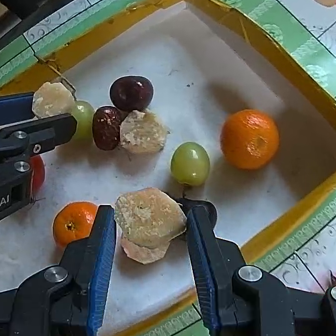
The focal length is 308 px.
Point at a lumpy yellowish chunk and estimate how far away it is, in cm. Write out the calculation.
Pixel: (148, 219)
Edge pixels: (120, 230), (186, 220)
Size in the image = sqrt((186 - 120)**2 + (230 - 220)**2) = 67 px
Real size ~ 2.6 cm
Depth = focal length * real size / size in the image = 308 * 2.6 / 67 = 12.0 cm
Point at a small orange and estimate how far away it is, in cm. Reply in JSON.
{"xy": [73, 223], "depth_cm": 17.4}
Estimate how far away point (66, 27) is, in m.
0.267
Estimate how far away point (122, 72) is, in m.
0.241
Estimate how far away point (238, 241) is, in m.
0.172
